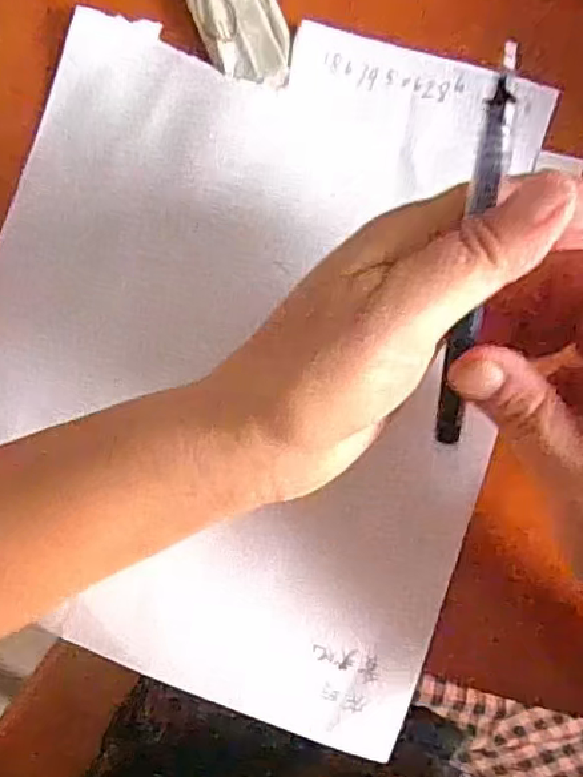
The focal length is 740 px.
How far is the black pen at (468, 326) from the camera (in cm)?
22.6
